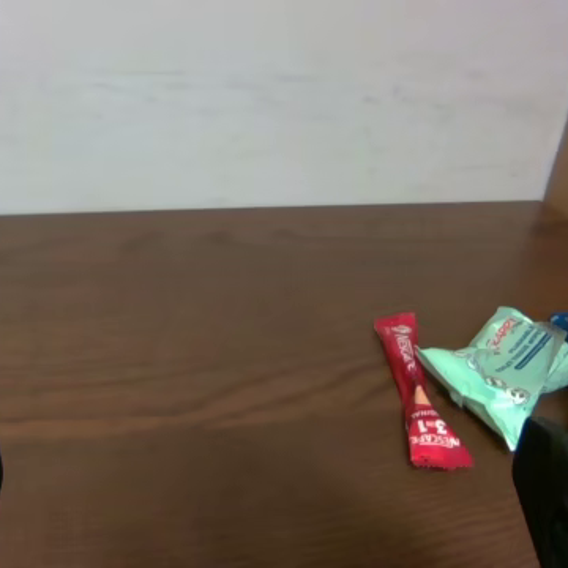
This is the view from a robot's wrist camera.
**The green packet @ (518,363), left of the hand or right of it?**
Right

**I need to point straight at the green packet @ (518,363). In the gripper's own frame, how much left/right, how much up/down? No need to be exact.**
Right: 19 centimeters / down: 13 centimeters

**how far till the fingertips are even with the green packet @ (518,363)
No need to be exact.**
23 centimeters

